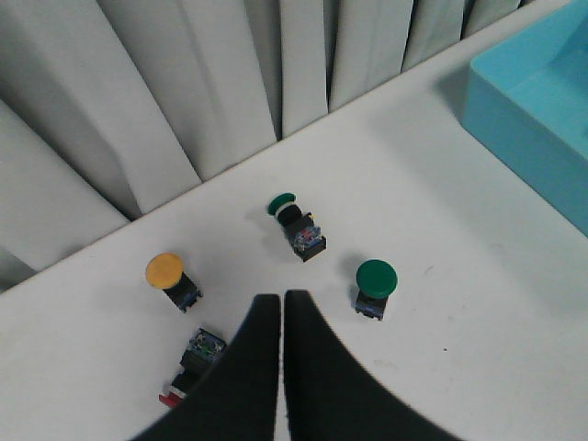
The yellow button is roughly 3.6 cm across.
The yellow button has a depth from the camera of 45.2 cm.
